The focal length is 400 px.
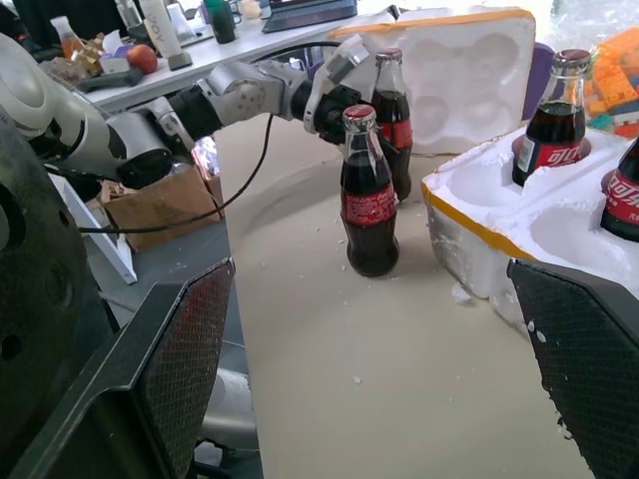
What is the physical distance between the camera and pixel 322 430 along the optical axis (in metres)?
0.320

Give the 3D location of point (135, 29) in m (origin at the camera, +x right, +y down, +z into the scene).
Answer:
(-0.632, -0.740, 1.374)

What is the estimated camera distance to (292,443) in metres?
0.317

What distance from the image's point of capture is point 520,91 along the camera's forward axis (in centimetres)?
47.7

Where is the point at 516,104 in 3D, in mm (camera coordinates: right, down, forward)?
(252, -168, 487)

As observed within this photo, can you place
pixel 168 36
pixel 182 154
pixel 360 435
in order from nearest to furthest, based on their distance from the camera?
1. pixel 360 435
2. pixel 182 154
3. pixel 168 36

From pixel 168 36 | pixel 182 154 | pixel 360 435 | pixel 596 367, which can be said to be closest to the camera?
pixel 596 367

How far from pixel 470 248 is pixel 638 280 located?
0.387 feet

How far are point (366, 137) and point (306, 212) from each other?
0.206 metres

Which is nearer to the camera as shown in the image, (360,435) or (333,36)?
(360,435)

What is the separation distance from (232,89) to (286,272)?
0.215 m

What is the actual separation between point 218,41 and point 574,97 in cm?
125.1

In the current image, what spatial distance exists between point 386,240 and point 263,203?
22.5 centimetres

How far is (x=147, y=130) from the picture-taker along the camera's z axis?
41.8 cm

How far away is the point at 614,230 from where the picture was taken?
0.308 m

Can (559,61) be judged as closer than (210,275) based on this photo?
No

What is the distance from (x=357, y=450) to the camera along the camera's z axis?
11.93 inches

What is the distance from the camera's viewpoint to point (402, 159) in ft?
1.527

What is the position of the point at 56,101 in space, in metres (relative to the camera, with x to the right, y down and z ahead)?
(-0.218, -0.116, 0.329)

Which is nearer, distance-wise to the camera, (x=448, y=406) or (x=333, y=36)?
(x=448, y=406)

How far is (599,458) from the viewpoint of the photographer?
0.225 feet

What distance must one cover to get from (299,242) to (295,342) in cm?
14.0

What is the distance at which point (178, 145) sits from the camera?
436 millimetres
